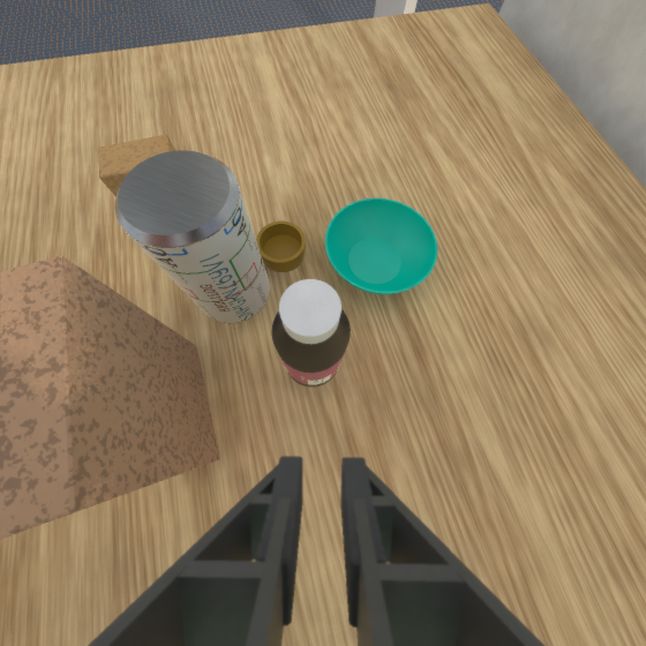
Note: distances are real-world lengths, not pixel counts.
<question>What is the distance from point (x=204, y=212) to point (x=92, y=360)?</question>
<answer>Approximately 3.3 inches.</answer>
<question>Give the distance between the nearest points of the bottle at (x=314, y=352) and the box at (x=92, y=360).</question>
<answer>Approximately 2.7 inches.</answer>
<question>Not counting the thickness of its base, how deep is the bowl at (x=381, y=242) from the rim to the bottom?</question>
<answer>Approximately 1.1 inches.</answer>
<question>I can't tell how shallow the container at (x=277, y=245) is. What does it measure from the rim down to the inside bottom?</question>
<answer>Approximately 0.6 inches.</answer>
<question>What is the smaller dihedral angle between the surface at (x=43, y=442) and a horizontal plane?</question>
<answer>Approximately 0 deg.</answer>
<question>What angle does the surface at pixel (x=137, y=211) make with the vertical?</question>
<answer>Approximately 90 deg.</answer>
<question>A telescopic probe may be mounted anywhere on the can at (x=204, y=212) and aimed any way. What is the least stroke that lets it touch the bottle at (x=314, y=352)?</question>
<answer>Approximately 1.6 inches.</answer>
